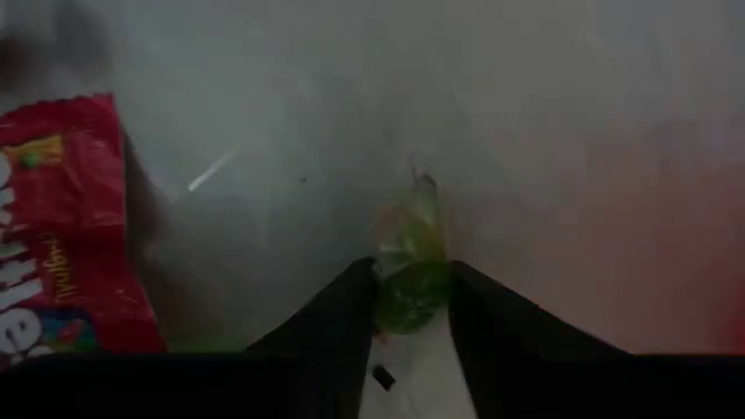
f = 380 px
[request] How long is a straight line from the fingertips to the red candy packet? Tell me briefly.
[reply] I'd put it at 83 mm.
